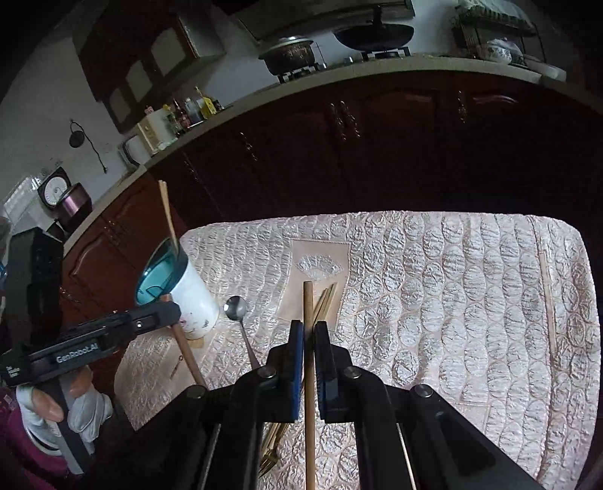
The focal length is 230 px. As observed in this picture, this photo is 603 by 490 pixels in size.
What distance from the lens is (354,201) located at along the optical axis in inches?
38.02

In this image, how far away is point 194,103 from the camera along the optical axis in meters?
1.05

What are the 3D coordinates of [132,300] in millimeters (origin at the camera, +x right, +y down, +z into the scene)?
(-1036, 207, 1086)

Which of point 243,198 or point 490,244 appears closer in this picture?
point 490,244

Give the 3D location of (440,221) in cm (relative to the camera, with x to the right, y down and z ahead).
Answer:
(18.5, -6.1, 27.6)

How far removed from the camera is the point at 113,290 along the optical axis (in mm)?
972

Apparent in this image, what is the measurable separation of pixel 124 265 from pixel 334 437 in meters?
1.39

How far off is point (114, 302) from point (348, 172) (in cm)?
139.7

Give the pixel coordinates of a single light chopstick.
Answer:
[548,301]

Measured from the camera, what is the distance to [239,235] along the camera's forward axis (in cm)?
44.0

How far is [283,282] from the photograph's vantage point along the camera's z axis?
1.219 feet

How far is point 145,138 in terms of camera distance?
3.677 ft

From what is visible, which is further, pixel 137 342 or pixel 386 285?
pixel 137 342

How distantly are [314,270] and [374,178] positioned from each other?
25.92 inches

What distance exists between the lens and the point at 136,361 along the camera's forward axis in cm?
35.8

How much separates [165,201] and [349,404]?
341mm

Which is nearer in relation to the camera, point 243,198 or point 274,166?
point 274,166

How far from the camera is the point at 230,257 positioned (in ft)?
1.45

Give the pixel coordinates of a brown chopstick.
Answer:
(308,339)
